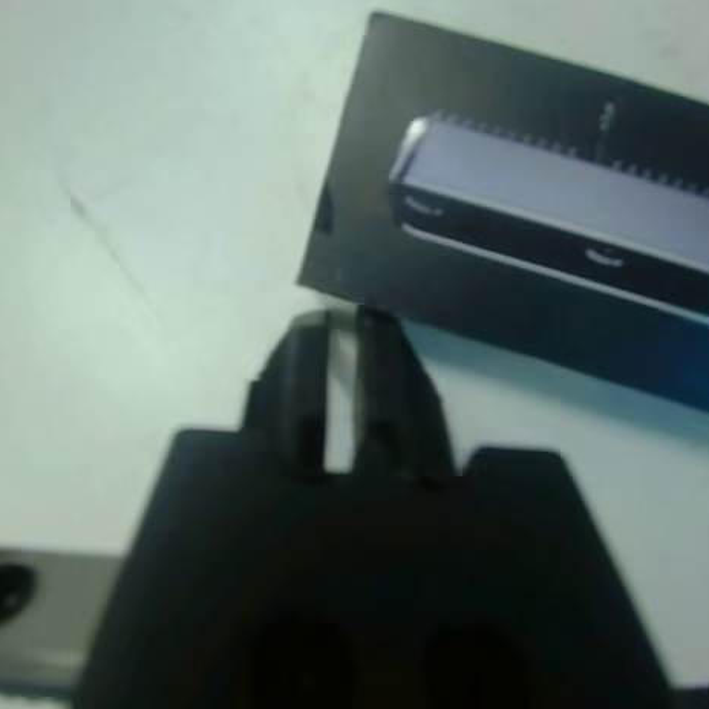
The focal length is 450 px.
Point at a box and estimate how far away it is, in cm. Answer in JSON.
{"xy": [617, 230], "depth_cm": 8.7}
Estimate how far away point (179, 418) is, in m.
0.137
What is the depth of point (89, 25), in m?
0.128
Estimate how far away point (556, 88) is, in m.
0.089
